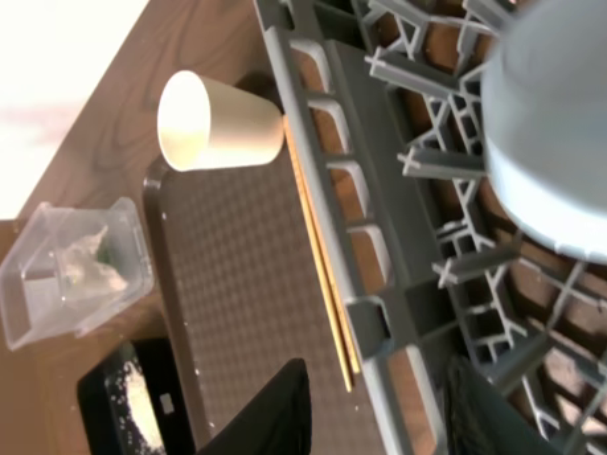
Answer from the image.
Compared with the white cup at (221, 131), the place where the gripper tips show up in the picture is lower.
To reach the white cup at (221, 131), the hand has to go left.
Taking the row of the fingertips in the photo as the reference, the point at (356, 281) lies above it.
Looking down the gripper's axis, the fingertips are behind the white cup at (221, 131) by 250 mm.
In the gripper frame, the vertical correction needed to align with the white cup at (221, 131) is 10 mm up.
